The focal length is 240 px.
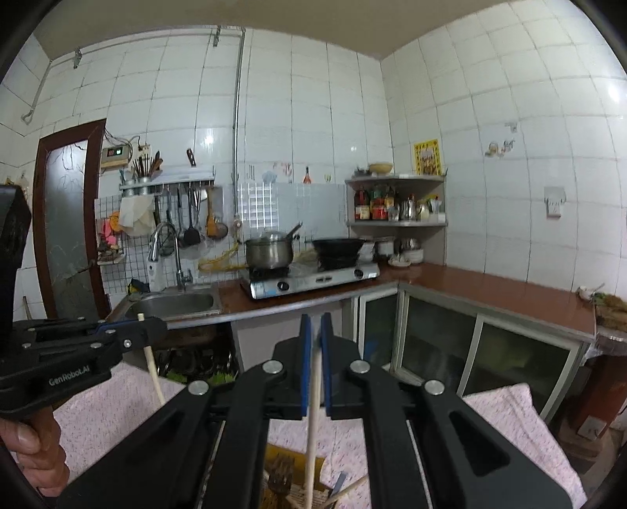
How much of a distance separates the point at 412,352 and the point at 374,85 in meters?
2.269

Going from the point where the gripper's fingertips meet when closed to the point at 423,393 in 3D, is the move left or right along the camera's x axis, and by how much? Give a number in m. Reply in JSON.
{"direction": "right", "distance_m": 0.036}

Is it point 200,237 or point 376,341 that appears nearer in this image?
point 200,237

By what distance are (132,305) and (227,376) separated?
0.609m

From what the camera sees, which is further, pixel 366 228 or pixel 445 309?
pixel 366 228

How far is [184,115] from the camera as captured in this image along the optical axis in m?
1.189

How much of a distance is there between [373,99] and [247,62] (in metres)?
1.161

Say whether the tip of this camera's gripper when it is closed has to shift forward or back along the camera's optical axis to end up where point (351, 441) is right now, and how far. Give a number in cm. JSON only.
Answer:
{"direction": "forward", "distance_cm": 20.5}

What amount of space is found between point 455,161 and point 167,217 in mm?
1937

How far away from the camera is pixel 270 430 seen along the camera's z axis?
1.184ft

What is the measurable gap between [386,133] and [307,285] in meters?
1.625

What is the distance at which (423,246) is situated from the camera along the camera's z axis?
1.794 metres

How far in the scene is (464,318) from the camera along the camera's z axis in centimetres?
95.7

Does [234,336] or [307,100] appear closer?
[234,336]

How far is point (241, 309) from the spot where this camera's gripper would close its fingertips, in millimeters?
920

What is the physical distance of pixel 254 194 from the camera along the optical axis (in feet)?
4.849

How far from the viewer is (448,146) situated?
1436 mm

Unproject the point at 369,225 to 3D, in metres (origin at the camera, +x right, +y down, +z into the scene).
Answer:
(0.428, -0.249, 1.834)

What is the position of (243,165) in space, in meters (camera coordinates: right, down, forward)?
(-0.448, -0.593, 1.418)

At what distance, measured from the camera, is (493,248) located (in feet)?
4.101

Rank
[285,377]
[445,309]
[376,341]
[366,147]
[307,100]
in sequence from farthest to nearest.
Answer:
1. [366,147]
2. [307,100]
3. [376,341]
4. [445,309]
5. [285,377]

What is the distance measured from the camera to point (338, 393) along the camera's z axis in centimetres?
7.4

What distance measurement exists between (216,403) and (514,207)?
1652mm

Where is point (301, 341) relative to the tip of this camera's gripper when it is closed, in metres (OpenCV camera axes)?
(-0.007, 0.000, -0.028)

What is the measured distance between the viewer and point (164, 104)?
1.106 meters

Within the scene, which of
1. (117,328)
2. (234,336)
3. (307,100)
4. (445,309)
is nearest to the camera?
(117,328)

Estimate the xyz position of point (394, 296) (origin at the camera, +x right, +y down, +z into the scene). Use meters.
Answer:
(0.464, 0.223, 1.340)
